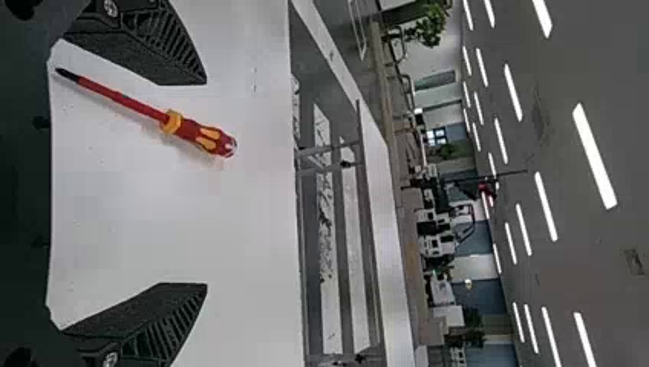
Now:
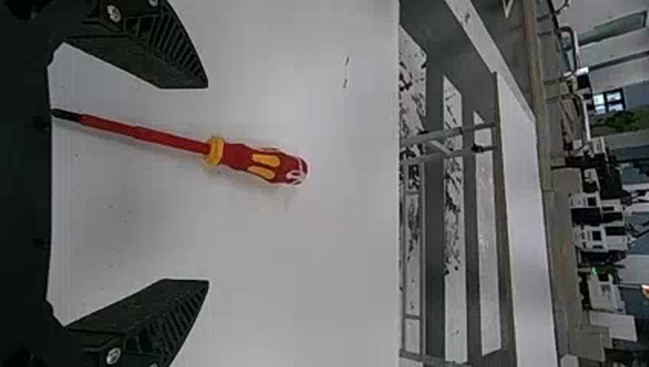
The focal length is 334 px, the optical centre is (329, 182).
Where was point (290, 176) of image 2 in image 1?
[227, 146]
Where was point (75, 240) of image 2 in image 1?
[73, 175]
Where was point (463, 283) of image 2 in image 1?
[336, 291]
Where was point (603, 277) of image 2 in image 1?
[440, 276]
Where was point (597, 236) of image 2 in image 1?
[435, 244]
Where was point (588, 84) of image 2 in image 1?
[422, 122]
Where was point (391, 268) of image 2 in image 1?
[292, 238]
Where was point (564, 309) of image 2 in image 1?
[415, 307]
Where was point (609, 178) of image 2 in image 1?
[440, 196]
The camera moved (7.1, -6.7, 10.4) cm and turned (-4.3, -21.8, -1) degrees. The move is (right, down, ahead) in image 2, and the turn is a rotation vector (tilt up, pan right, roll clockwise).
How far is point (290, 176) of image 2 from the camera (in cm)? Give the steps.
Same point in image 1: (227, 146)
Lens distortion: small
Without the rotation = (227, 146) rotated by (4.3, 21.8, 1) degrees = (358, 121)
Shift in x = 358 - 290 = 68 px
Pixels from centre = 358 - 329 = 29 px
Depth = (focal length * move right - pixels from centre * move ahead) / shift = (334 * 7.1 - 29 * 10.4) / 68 = (2371.4 - 301.6) / 68 = 2069.8 / 68 = 30.4 cm
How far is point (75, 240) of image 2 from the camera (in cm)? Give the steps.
Same point in image 1: (73, 175)
Lens distortion: small
Without the rotation = (73, 175) rotated by (4.3, 21.8, 1) degrees = (235, 150)
Shift in x = 235 - 75 = 160 px
Pixels from centre = 235 - 329 = -94 px
Depth = (focal length * move right - pixels from centre * move ahead) / shift = (334 * 7.1 - (-94) * 10.4) / 160 = (2371.4 - (-977.6)) / 160 = 3349 / 160 = 20.9 cm
